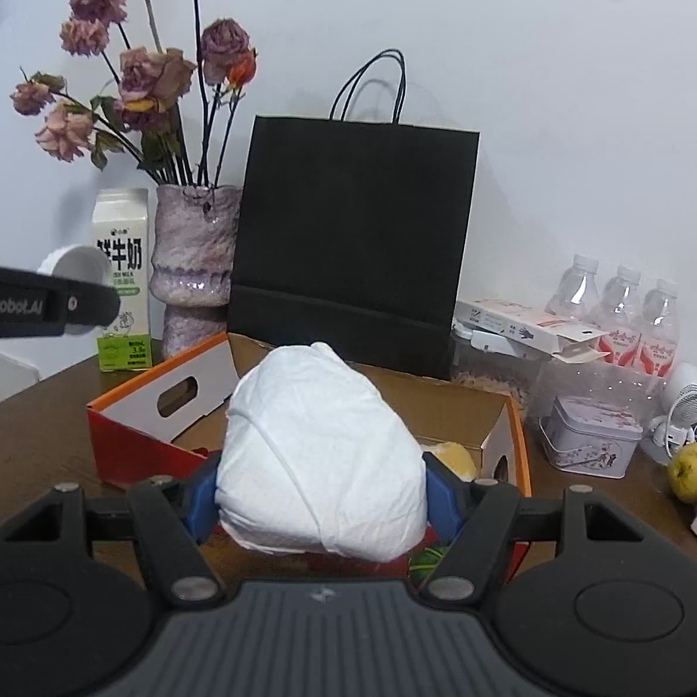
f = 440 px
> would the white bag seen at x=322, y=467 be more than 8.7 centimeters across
No.
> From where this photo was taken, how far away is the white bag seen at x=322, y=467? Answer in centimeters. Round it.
12 centimeters.
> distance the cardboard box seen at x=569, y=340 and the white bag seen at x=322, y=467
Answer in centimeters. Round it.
33 centimeters.
